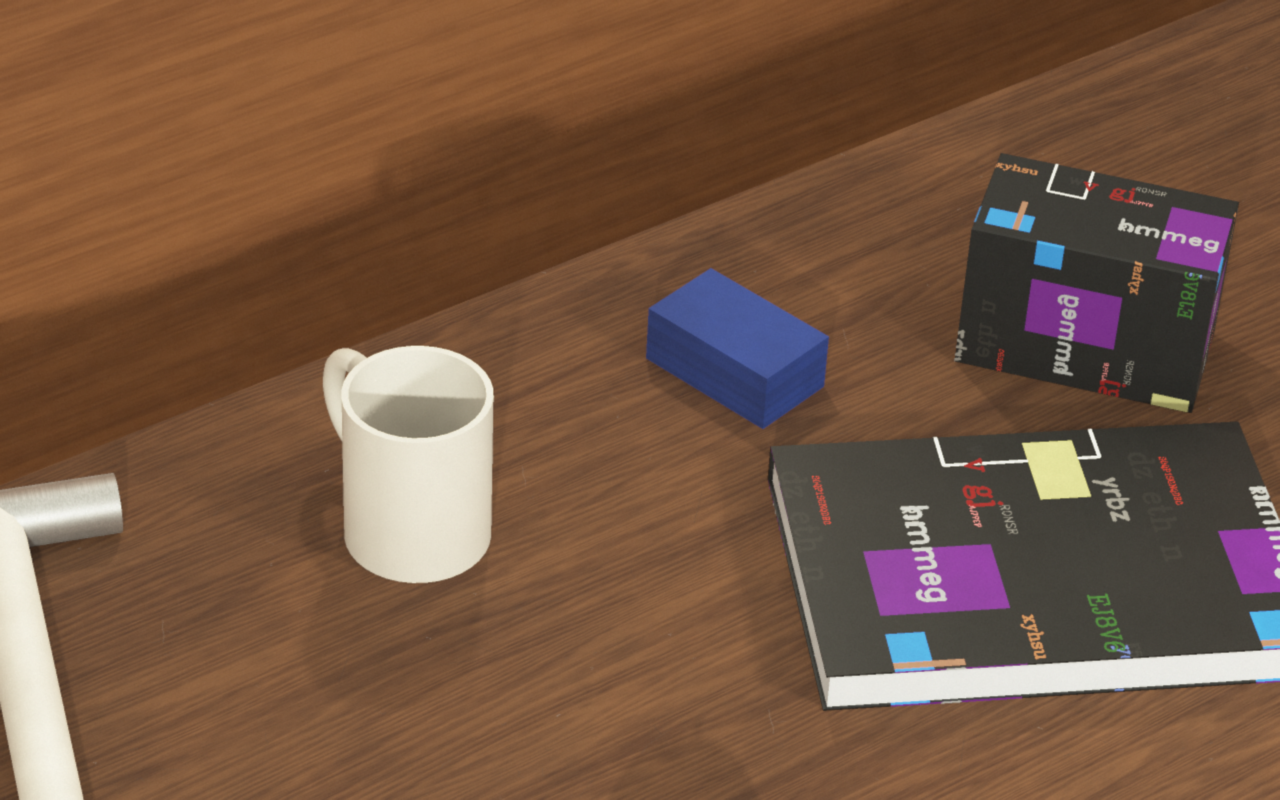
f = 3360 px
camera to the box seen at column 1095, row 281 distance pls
1.57 m
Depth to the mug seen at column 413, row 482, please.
1.45 m
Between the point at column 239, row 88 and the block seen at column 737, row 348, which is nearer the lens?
The block seen at column 737, row 348
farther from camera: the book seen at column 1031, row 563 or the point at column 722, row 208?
The point at column 722, row 208
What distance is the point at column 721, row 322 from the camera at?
1.59 m
